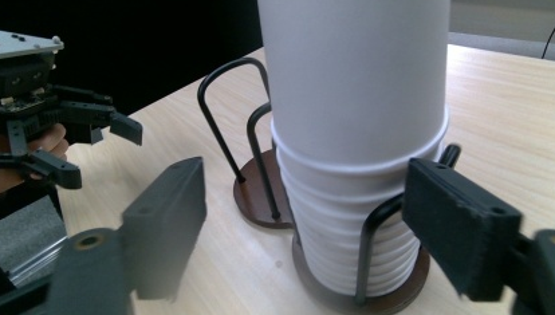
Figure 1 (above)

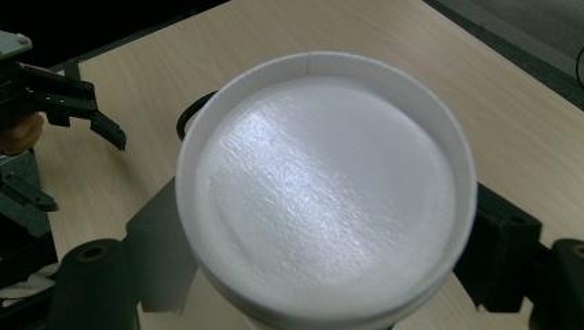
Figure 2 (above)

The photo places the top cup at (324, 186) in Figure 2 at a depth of 7.4 cm.
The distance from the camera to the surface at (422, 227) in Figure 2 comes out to 6.8 cm.
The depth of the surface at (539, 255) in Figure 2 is 6.7 cm.
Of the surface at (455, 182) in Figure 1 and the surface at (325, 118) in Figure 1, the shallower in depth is the surface at (455, 182) in Figure 1.
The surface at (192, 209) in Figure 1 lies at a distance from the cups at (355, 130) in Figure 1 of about 6.7 cm.
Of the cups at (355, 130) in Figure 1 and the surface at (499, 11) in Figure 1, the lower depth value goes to the cups at (355, 130) in Figure 1.
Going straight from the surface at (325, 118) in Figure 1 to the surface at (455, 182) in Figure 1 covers 5.1 cm.
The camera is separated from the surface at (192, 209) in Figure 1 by 8.5 cm.
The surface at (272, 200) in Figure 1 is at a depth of 25.7 cm.
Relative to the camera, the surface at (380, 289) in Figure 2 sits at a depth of 6.1 cm.
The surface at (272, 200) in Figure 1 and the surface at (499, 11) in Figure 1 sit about 150.5 cm from each other.
